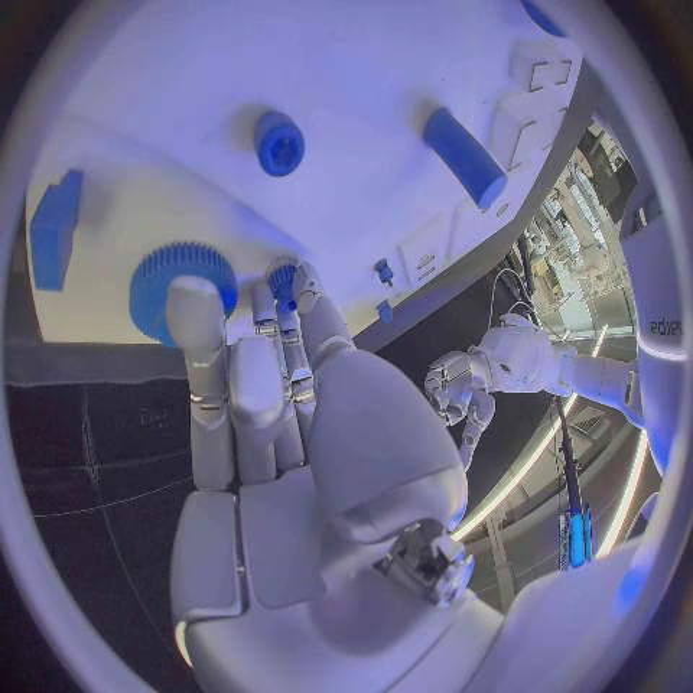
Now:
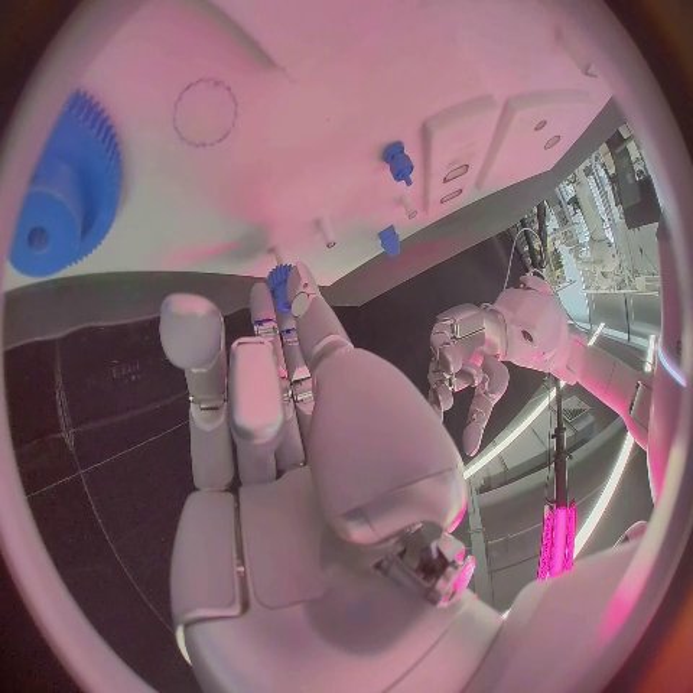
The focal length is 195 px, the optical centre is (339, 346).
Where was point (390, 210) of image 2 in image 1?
[383, 291]
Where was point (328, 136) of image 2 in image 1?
[341, 269]
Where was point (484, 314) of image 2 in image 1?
[469, 356]
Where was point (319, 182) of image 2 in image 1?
[335, 291]
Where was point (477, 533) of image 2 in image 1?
[503, 568]
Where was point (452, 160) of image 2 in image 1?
[421, 257]
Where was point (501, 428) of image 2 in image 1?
[516, 455]
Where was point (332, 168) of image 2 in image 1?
[343, 282]
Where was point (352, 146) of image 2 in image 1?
[355, 269]
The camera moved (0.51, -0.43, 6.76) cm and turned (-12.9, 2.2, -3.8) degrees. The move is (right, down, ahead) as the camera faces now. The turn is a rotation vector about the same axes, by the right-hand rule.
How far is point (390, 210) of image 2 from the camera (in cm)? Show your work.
In image 1: (383, 291)
Lens distortion: too large to triangulate
Estimated depth: about 15.9 cm
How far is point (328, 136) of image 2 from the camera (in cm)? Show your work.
In image 1: (341, 269)
Lens distortion: too large to triangulate
Estimated depth: about 7.1 cm
